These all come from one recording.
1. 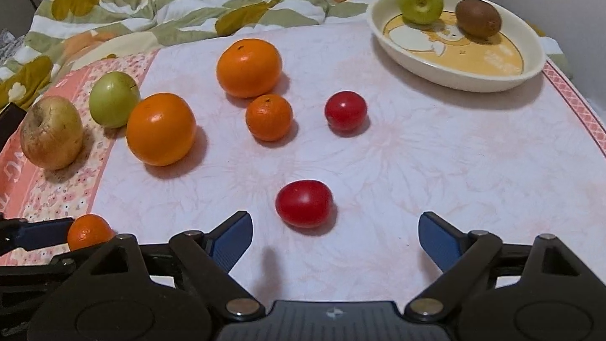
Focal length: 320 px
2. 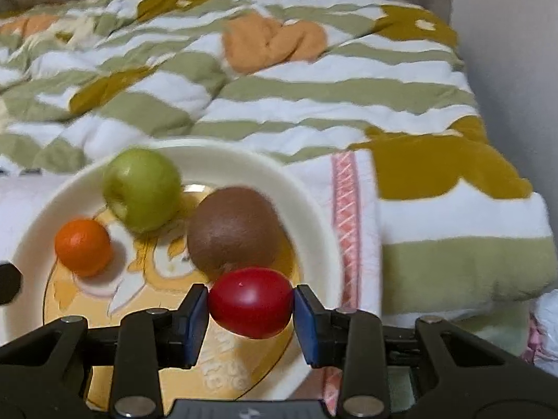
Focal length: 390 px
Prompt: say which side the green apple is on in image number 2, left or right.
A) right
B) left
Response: B

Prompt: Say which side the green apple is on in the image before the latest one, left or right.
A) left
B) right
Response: B

